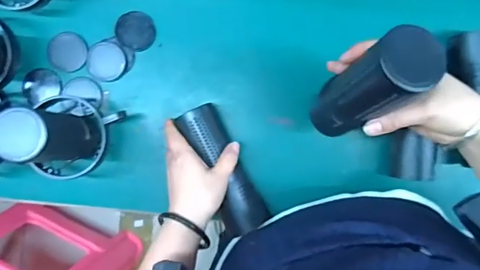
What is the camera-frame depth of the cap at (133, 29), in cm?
55.2
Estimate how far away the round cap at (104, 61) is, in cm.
55.5
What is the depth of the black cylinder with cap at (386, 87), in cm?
38.6
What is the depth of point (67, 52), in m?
0.56
